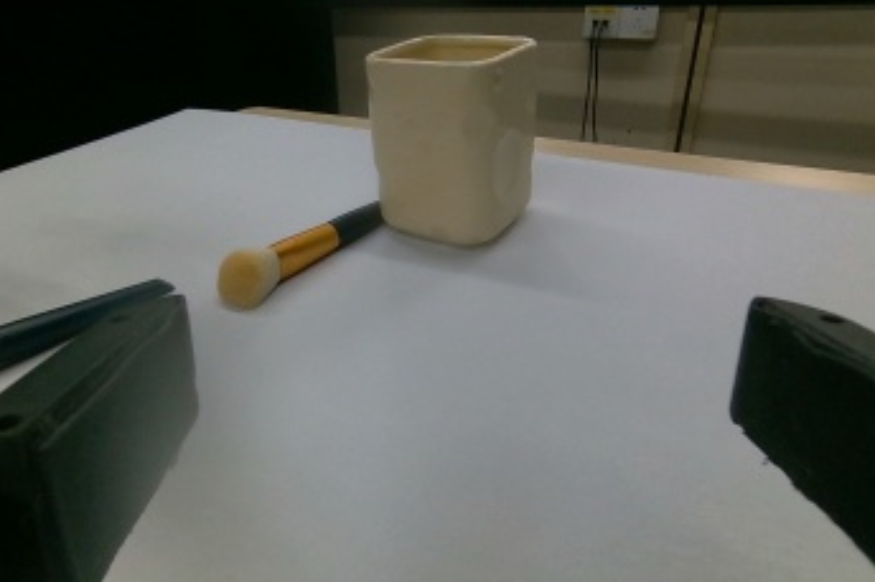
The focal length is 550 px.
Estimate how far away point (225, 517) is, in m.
0.19
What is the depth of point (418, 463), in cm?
20.0
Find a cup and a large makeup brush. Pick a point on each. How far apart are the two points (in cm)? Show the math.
Cup: pixel (451, 82), depth ~ 27.9 cm
Large makeup brush: pixel (255, 268), depth ~ 29.0 cm
Offset across the image ~ 13.8 cm
Depth offset = 29.0 - 27.9 = 1.1 cm
Distance = sqrt(offset across the image**2 + depth offset**2) = sqrt(13.8**2 + 1.1**2) = 13.8 cm
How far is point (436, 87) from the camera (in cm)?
28.4
